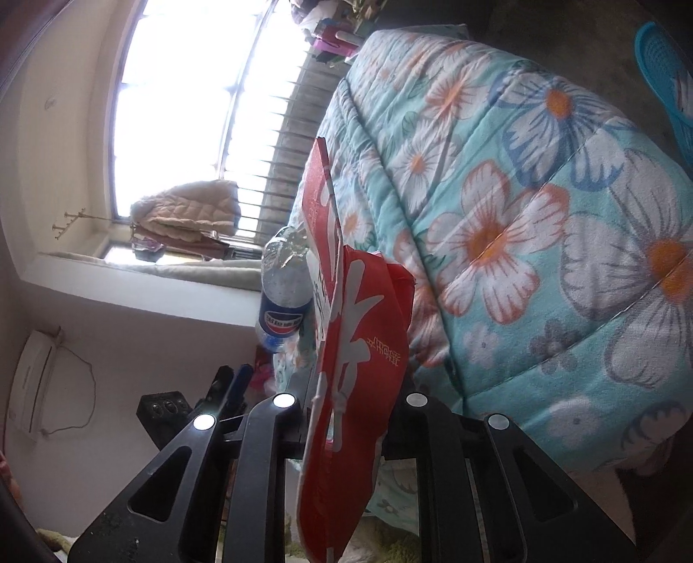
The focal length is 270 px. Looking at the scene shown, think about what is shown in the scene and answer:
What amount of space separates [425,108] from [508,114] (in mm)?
83

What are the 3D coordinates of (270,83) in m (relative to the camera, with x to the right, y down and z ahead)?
(-0.663, -1.626, 1.619)

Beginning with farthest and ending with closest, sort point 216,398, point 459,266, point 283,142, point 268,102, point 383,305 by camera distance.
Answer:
1. point 283,142
2. point 268,102
3. point 216,398
4. point 459,266
5. point 383,305

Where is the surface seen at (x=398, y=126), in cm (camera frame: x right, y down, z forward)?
(3.7, -12.8, 18.7)

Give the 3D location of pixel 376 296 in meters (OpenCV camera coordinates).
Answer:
(0.008, 0.004, 0.094)

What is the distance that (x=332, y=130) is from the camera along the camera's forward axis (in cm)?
36.1

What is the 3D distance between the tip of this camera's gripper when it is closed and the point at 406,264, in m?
0.060

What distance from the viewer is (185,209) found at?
1737 millimetres

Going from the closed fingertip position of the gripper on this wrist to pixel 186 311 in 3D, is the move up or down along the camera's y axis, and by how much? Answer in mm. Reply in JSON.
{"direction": "down", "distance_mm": 106}

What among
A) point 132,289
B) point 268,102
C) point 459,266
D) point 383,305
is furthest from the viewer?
point 268,102

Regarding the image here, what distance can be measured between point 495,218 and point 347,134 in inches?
10.02

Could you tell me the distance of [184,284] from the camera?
4.527 feet

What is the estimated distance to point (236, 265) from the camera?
1.714 meters

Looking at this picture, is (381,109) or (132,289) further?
(132,289)

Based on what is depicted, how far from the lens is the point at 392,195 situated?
0.173 metres

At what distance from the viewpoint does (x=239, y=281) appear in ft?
5.041

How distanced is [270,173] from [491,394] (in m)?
2.473

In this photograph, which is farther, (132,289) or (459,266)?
(132,289)

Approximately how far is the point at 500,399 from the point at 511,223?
7.1 centimetres

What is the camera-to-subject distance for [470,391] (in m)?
0.099

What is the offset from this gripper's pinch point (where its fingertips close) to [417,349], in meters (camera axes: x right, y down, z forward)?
(0.032, -0.003, 0.003)

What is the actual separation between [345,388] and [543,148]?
11.9 centimetres

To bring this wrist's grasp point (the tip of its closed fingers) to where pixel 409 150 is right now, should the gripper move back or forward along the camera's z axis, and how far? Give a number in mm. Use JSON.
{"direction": "forward", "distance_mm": 38}

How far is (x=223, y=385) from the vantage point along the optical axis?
21.5cm

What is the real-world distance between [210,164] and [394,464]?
8.611 ft

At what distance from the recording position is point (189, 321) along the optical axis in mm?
1208

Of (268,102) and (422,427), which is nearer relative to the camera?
(422,427)
